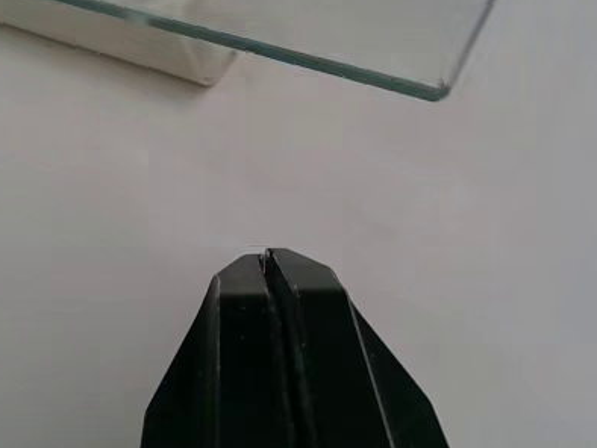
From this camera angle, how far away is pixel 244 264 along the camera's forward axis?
0.283 feet

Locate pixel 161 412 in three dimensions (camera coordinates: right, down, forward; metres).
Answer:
(-0.015, 0.020, 0.063)

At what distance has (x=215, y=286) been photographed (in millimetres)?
76

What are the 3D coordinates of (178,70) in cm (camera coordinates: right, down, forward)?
(-3.3, -4.2, 16.2)

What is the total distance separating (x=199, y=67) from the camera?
0.16 meters

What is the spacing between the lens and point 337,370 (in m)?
0.07

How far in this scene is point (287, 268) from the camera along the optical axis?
80 millimetres

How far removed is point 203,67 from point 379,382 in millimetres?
116

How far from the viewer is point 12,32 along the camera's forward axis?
7.24 inches

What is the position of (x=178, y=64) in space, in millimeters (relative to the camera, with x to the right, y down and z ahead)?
(-33, -43, 159)

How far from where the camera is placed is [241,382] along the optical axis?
0.06 meters

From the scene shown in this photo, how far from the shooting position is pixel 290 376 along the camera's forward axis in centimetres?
6.5

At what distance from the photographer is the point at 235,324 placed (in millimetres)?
69
